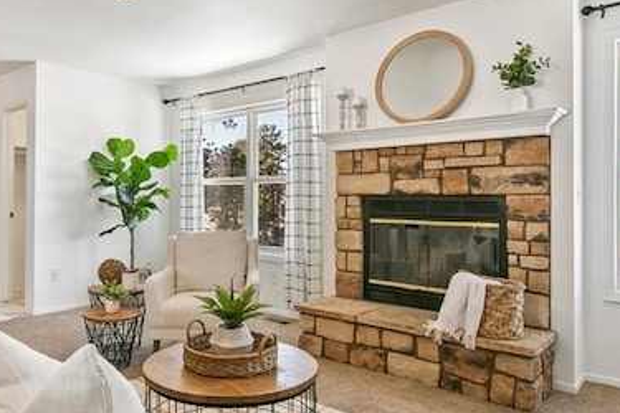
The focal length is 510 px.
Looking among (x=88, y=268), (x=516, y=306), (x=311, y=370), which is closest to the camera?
(x=311, y=370)

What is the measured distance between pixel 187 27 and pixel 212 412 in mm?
2801

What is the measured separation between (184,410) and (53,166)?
3212 millimetres

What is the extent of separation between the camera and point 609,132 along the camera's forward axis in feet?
11.1

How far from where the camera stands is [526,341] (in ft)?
9.83

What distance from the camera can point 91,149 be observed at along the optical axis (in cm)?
512

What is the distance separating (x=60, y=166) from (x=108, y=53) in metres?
1.23

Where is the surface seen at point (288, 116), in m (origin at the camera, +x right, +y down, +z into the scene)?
(-0.22, -0.83, 4.71)

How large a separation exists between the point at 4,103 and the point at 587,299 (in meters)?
5.58

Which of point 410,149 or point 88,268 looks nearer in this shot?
point 410,149

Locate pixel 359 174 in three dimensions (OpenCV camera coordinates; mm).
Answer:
(367, -249, 4045)

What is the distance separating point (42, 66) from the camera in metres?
4.69

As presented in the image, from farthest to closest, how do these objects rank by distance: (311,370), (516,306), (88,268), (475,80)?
(88,268), (475,80), (516,306), (311,370)

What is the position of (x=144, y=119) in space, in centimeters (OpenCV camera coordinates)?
(-192, -100, 570)

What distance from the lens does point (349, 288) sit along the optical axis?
13.3ft

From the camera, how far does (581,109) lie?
3.40 metres

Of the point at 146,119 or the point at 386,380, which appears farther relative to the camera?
the point at 146,119

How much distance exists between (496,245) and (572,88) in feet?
3.42

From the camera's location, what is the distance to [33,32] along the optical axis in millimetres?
3849

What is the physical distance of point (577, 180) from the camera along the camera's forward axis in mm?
3338

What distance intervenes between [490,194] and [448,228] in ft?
1.22

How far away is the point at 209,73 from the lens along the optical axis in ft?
17.7
